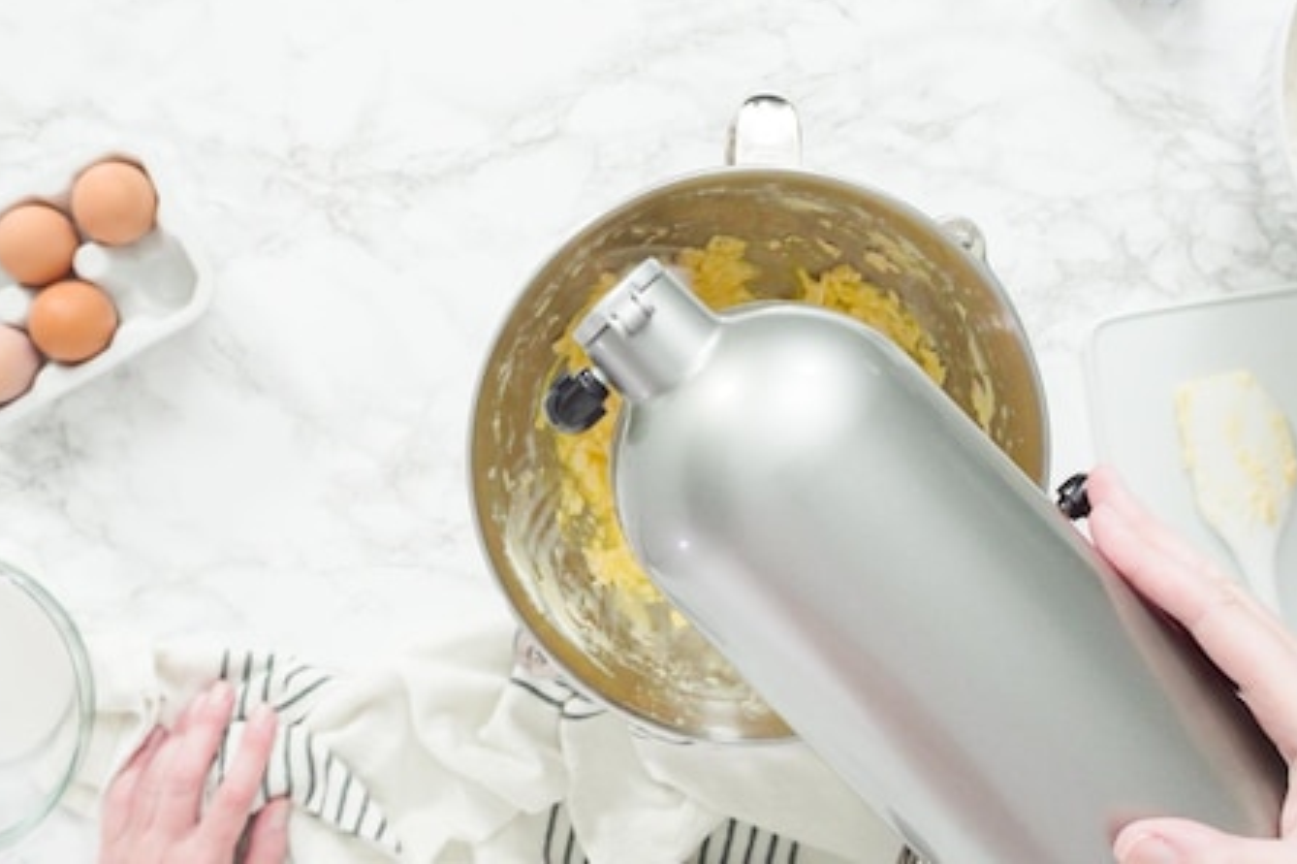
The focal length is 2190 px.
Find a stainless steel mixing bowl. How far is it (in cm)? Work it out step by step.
Location: (777, 248)
Edges: (533, 638), (882, 196)
Apparent size = √((882 − 533)² + (638 − 196)²) = 563 px
True size ≈ 24.3 cm
Depth = focal length × true size ÷ apparent size = 2190 × 24.3 ÷ 563 = 94.5 cm
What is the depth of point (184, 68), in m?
1.063
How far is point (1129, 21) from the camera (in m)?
1.074
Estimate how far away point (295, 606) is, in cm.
106.4
